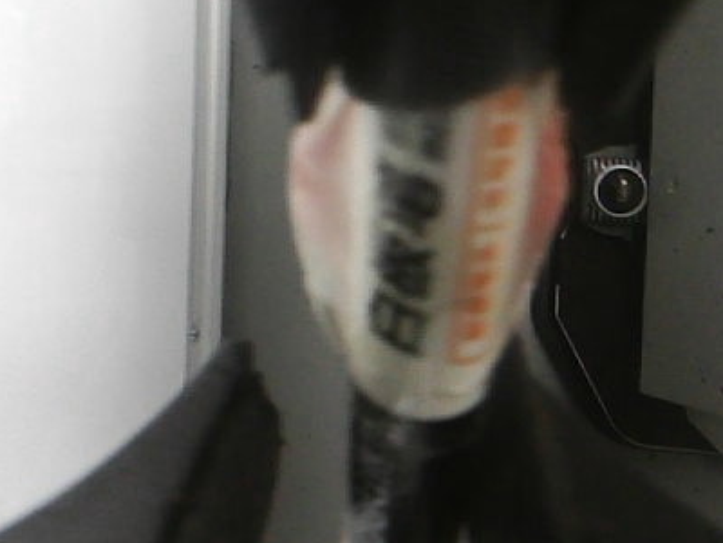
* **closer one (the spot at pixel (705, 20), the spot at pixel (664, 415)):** the spot at pixel (705, 20)
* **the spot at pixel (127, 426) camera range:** 14.7 in
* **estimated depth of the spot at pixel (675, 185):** 31.2 in
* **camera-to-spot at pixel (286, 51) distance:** 2.7 in
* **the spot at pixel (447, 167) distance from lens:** 2.9 in
